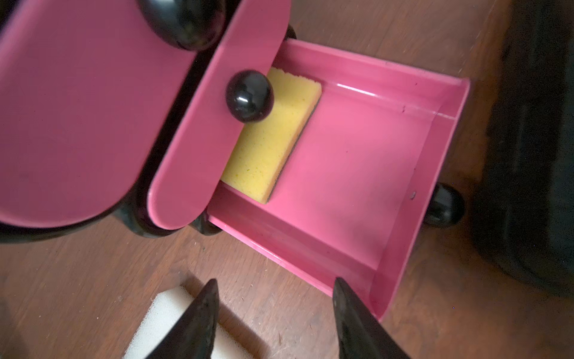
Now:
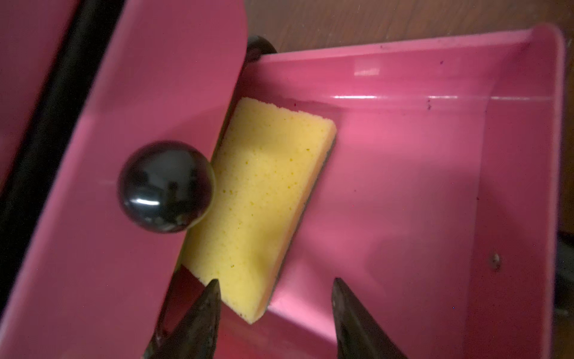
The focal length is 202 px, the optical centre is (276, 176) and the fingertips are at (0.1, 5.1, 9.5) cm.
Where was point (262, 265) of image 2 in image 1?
[269, 169]
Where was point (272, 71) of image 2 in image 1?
[293, 50]
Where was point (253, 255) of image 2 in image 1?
[263, 163]
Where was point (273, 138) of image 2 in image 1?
[281, 90]
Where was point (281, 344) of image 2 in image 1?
[270, 229]
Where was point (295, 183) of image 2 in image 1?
[294, 120]
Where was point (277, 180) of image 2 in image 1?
[282, 117]
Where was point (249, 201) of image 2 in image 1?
[262, 130]
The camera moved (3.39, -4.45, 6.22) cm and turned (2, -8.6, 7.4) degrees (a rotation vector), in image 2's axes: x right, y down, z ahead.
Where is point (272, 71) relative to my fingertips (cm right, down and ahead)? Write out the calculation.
Match in image 1: (293, 50)
Lens distortion: small
Corrected for the turn = (293, 50) rotated by (-2, 8.6, -7.4) degrees = (307, 54)
Shift in x = 307 - 272 = 35 px
Pixels from centre = 307 - 276 = 31 px
Depth = (focal length · move right - pixels from centre · move ahead) / shift = (202 · 3.39 - 31 · 6.22) / 35 = (684.78 - 192.82) / 35 = 491.96 / 35 = 14.1 cm
Right of the camera ≈ -0.3 cm
Down from the camera ≈ -6.8 cm
From the fingertips = (right, down, depth) - fingertips = (-0.3, -6.8, 14.1) - (0.1, 5.1, 9.5) = (-0.4, -11.9, 4.6) cm
Is that point where the fingertips would close? no
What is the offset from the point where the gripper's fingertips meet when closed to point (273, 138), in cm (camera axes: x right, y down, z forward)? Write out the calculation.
Match in image 1: (281, 90)
Lens distortion: small, but non-square pixels can throw off triangulation
Estimated depth ≈ 12.8 cm
Right of the camera = (x - centre x) · depth / focal length = (273 - 276) · 12.8 / 202 = -0.2 cm
Down from the camera = (y - centre y) · depth / focal length = (138 - 176) · 12.8 / 202 = -2.4 cm
From the fingertips = (right, down, depth) - fingertips = (-0.2, -2.4, 12.8) - (0.1, 5.1, 9.5) = (-0.3, -7.5, 3.3) cm
Is that point where the fingertips would close? no
